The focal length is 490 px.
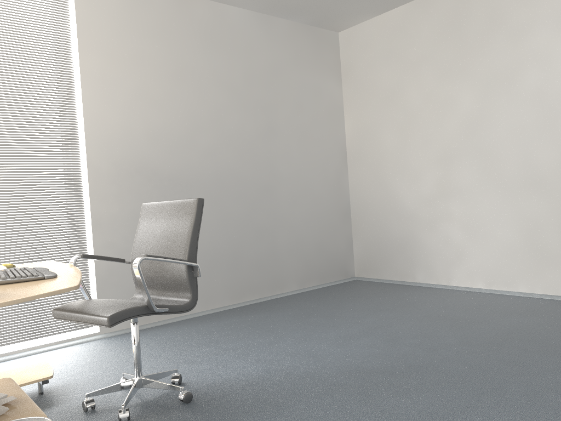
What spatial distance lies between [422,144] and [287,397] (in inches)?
134

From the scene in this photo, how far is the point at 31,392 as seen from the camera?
2798 millimetres

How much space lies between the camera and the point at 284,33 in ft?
17.4

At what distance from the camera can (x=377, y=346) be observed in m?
3.19

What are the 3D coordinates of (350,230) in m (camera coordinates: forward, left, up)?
(5.88, -0.85, -0.24)

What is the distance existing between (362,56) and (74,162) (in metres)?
3.41

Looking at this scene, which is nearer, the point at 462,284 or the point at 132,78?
the point at 132,78

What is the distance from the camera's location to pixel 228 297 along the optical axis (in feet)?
15.5

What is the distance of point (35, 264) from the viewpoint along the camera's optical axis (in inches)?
110

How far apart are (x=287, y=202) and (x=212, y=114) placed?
49.4 inches

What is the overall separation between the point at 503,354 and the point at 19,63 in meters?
3.91

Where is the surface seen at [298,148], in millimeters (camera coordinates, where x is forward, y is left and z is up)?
(5386, -203, 689)

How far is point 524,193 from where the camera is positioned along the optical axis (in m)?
4.32

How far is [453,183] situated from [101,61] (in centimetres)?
345

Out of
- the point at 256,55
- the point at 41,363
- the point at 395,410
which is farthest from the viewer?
the point at 256,55

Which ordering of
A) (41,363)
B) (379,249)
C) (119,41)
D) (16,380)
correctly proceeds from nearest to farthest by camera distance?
(16,380), (41,363), (119,41), (379,249)

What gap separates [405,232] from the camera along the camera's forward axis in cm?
531

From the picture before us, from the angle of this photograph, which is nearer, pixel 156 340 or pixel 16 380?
pixel 16 380

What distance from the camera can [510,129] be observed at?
4.38m

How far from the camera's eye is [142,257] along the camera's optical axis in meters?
2.27

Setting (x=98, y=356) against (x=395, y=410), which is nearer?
(x=395, y=410)

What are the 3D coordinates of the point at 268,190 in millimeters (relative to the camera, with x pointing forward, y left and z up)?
(5092, 123, 210)

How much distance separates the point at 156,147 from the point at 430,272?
305 centimetres
